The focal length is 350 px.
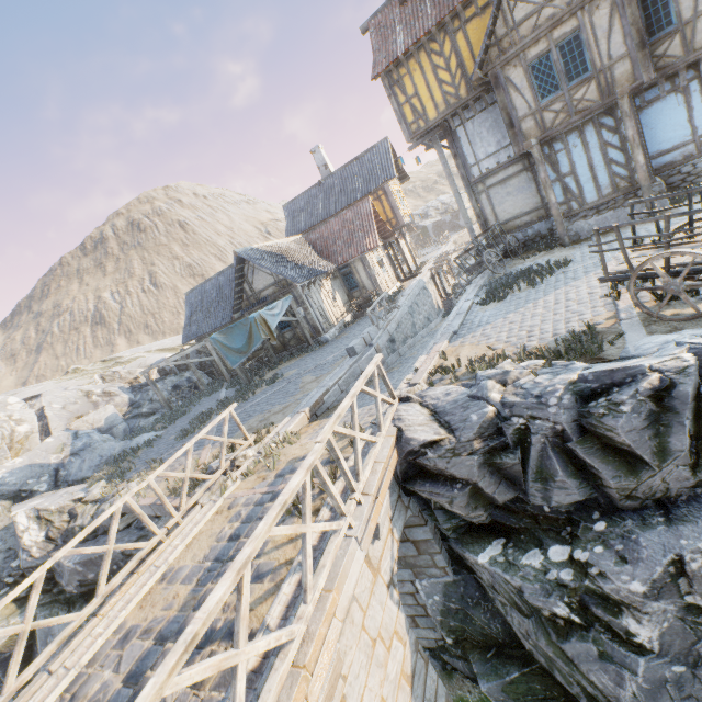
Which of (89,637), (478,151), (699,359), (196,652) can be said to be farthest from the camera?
(478,151)

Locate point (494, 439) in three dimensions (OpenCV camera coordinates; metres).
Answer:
(2.37, 1.46, 5.80)

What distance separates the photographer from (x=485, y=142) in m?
15.7

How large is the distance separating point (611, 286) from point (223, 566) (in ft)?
30.9

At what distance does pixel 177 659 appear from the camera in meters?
2.40

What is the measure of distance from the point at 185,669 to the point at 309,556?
4.84 ft

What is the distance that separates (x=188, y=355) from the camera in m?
23.0

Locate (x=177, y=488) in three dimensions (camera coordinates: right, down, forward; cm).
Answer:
(-439, 347, 886)

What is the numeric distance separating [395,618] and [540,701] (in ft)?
12.8

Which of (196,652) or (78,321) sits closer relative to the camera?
(196,652)

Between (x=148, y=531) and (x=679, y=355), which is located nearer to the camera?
(x=679, y=355)

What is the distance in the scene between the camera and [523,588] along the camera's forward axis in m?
5.78

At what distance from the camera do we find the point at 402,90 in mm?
15766

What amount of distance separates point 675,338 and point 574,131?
11.1 m

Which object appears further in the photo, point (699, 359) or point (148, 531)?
point (148, 531)

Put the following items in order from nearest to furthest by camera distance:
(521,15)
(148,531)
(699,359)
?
(699,359)
(148,531)
(521,15)

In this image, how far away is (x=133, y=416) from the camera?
72.1 ft

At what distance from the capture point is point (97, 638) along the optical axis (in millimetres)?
5031

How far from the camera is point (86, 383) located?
3055cm

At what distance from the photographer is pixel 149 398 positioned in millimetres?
23031

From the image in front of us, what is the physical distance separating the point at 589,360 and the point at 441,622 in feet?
21.1

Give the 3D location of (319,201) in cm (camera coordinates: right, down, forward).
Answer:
(-249, -1190, 2791)

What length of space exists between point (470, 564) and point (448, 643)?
2897mm
